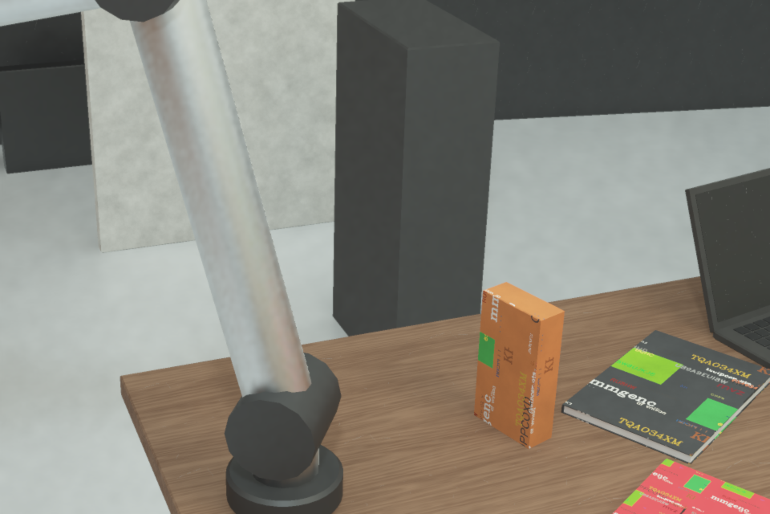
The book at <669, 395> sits 4.9 ft from the camera.
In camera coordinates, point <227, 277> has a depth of 3.8 ft.
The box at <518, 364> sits 4.5 ft from the camera.
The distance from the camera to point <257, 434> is 4.0 ft.
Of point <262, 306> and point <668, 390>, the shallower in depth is point <262, 306>.
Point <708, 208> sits 5.4 ft from the camera.
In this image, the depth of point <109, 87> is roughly 11.8 ft.
